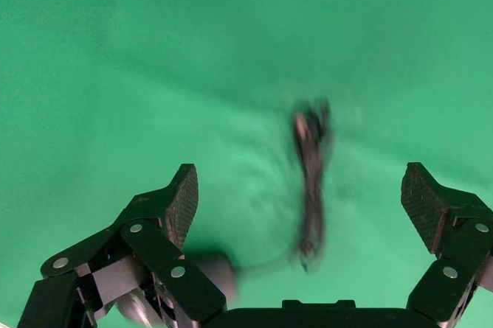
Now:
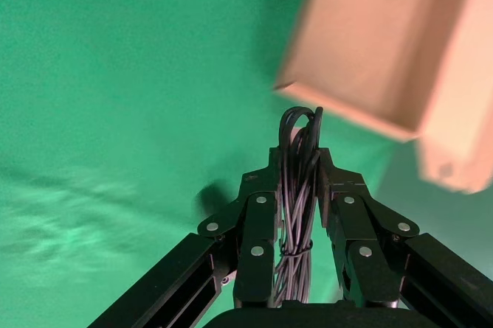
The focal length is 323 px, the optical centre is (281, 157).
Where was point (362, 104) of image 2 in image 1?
out of view
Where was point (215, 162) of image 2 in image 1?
[456, 83]
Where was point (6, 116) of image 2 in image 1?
[203, 39]
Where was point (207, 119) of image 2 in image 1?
[450, 20]
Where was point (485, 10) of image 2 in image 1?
out of view
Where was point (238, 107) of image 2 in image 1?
out of view
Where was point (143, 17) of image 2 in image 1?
out of view
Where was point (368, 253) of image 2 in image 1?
on the gripper
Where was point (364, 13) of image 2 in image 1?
out of view
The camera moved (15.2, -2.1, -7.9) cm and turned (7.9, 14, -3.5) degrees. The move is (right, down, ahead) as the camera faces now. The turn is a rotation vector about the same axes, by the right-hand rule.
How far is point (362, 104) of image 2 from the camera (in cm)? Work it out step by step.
Same point in image 1: out of view, so can't triangulate
Estimated depth ~ 40.9 cm
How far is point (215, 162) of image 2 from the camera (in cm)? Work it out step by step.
Same point in image 1: (456, 83)
Lens distortion: small
Without the rotation = (456, 83) rotated by (-7.9, -14, 3.5) degrees = (364, 141)
Shift in x = 364 - 215 = 149 px
Pixels from centre = 364 - 281 = 83 px
Depth = (focal length * move right - pixels from centre * move ahead) / shift = (323 * 15.2 - 83 * (-7.9)) / 149 = (4909.6 - (-655.7)) / 149 = 5565.3 / 149 = 37.4 cm
